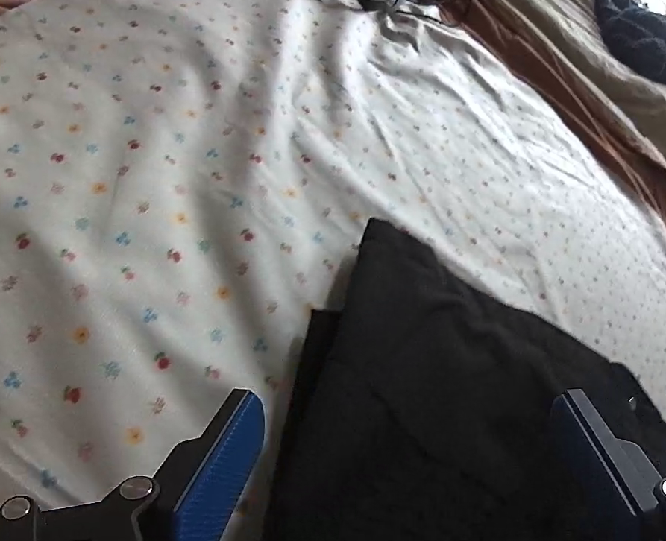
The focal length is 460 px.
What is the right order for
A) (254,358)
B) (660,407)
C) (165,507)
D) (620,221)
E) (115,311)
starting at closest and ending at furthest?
(165,507), (115,311), (254,358), (660,407), (620,221)

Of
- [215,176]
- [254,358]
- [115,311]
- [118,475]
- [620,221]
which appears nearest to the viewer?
[118,475]

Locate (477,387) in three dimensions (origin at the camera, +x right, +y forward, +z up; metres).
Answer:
(0.075, 0.226, -0.062)

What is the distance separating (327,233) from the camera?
0.914ft

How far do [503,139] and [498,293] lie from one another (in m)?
0.222

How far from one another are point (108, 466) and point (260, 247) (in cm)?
13.6

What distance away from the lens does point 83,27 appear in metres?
0.248

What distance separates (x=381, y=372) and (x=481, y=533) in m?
0.094

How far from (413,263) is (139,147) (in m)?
0.170

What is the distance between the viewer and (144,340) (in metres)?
0.184

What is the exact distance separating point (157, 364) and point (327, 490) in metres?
0.087

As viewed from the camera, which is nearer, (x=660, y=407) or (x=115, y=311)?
(x=115, y=311)

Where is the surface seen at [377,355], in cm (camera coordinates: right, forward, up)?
(2.0, 20.7, -3.9)

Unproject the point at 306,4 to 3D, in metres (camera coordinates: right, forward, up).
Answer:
(-0.035, 0.403, 0.266)

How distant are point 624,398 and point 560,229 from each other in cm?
20.0

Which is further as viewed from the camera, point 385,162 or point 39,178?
point 385,162

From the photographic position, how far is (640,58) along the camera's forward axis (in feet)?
2.588

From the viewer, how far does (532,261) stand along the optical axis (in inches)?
15.23

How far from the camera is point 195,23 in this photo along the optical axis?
0.298 metres

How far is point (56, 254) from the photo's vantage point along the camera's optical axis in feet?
0.577

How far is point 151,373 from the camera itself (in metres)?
0.180

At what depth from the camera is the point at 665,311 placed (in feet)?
1.674

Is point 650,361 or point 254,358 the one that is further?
point 650,361
